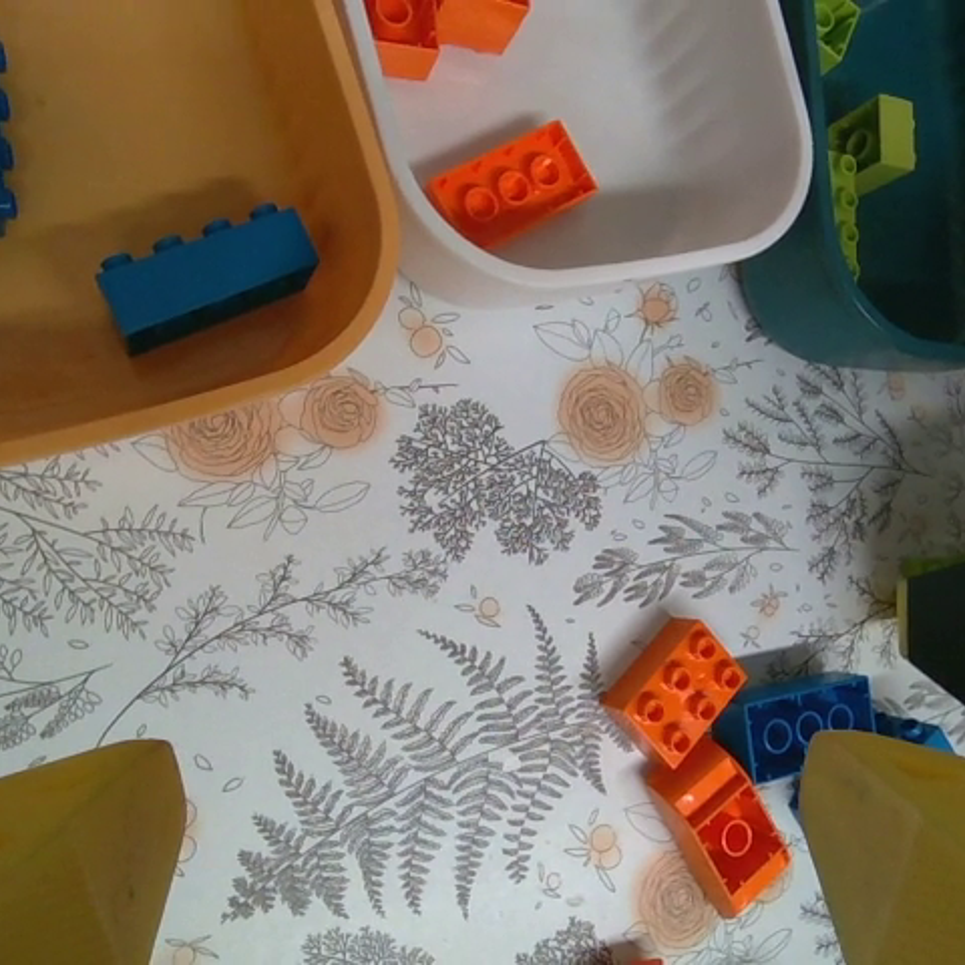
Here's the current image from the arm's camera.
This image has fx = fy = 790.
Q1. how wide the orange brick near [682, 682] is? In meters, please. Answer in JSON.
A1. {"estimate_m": 0.049}

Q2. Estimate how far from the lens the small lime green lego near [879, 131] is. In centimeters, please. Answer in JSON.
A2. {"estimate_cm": 34.1}

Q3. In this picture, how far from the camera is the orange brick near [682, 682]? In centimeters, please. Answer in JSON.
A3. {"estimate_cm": 29.4}

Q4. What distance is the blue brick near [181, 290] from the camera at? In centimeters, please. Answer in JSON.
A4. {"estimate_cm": 23.3}

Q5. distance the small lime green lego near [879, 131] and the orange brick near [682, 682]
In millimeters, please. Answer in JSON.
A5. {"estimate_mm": 254}

